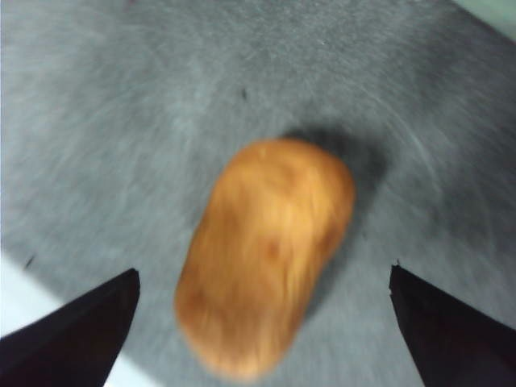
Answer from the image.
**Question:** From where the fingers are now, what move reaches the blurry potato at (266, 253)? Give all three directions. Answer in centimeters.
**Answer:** 0.0 left, 1.4 up and 0.6 back

